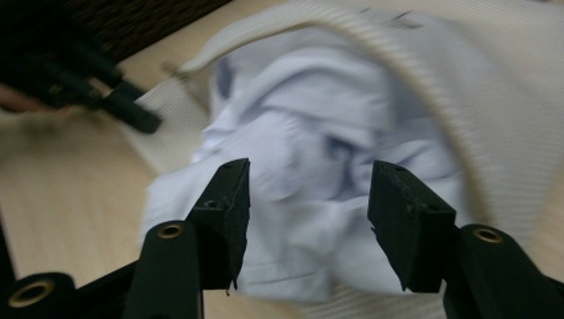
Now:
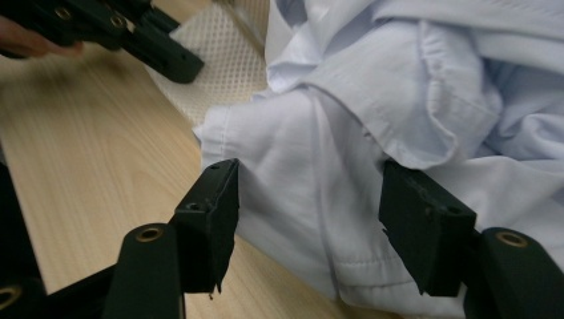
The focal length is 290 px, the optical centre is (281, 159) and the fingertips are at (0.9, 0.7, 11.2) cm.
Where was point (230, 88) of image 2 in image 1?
[183, 138]
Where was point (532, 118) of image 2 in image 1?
[359, 168]
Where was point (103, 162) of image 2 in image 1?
[79, 199]
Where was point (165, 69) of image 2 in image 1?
[133, 124]
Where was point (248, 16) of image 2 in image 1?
[198, 88]
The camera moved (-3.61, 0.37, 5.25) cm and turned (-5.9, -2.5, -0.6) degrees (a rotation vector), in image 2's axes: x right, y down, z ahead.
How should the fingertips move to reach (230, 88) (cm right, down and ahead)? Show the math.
Same point in image 1: (183, 138)
Lens distortion: small
Corrected for the turn = (183, 138) rotated by (5.9, 2.5, 0.6) degrees = (196, 107)
Parallax in x = 196 − 230 = -34 px
Pixels from centre = 196 − 281 = -85 px
Depth = (focal length × move right − pixels from centre × move ahead) ÷ parallax = (290 × (-3.61) − (-85) × 5.25) ÷ (-34) = (-1046.9 − (-446.25)) ÷ (-34) = -600.65 ÷ (-34) = 17.7 cm
Right of the camera = (x − centre x) × depth ÷ focal length = (230 − 281) × 17.7 ÷ 290 = -3.1 cm
Down from the camera = (y − centre y) × depth ÷ focal length = (88 − 159) × 17.7 ÷ 290 = -4.3 cm
From the fingertips = (right, down, depth) − fingertips = (-3.1, -4.3, 17.7) − (0.9, 0.7, 11.2) = (-4.0, -5.0, 6.5) cm
If I closed now, would that point be between the fingertips? no
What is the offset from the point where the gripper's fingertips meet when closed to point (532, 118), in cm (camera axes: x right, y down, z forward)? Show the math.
Same point in image 1: (359, 168)
Lens distortion: small
Corrected for the turn = (359, 168) rotated by (5.9, 2.5, 0.6) degrees = (373, 139)
Parallax in x = 373 − 532 = -159 px
Pixels from centre = 373 − 281 = 92 px
Depth = (focal length × move right − pixels from centre × move ahead) ÷ parallax = (290 × (-3.61) − 92 × 5.25) ÷ (-159) = (-1046.9 − 483) ÷ (-159) = -1529.9 ÷ (-159) = 9.6 cm
Right of the camera = (x − centre x) × depth ÷ focal length = (532 − 281) × 9.6 ÷ 290 = 8.3 cm
Down from the camera = (y − centre y) × depth ÷ focal length = (118 − 159) × 9.6 ÷ 290 = -1.4 cm
From the fingertips = (right, down, depth) − fingertips = (8.3, -1.4, 9.6) − (0.9, 0.7, 11.2) = (7.4, -2.1, -1.6) cm
If I closed now, would that point be between the fingertips? no
